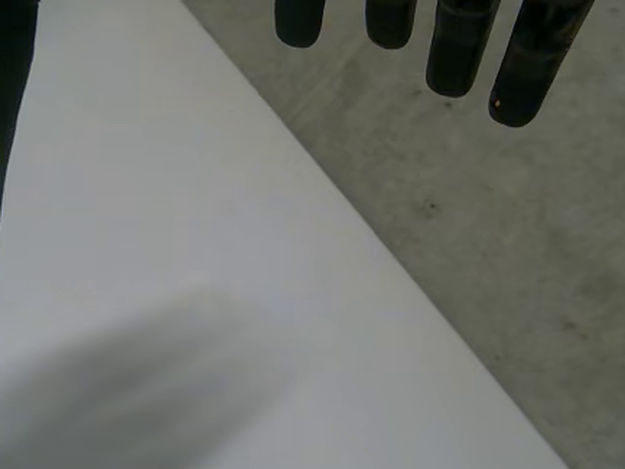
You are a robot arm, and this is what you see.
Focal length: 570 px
the grey floor at [572, 243] ↔ the spot at [290, 222] distance: 31.1 cm
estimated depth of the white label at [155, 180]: white label not found
the spot at [409, 263] depth (from camera): 71.6 cm
